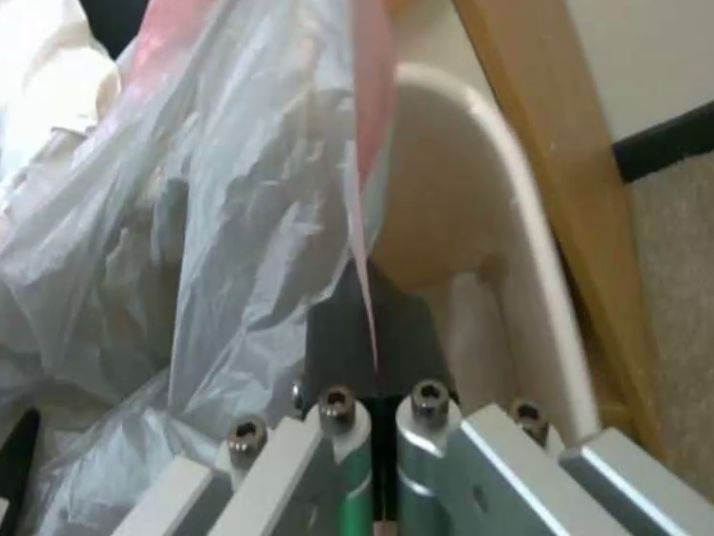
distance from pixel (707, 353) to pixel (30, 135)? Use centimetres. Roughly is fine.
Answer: 83
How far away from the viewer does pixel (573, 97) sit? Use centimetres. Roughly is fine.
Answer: 49
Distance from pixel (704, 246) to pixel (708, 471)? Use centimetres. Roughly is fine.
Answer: 22
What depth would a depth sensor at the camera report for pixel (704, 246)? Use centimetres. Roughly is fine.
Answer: 60
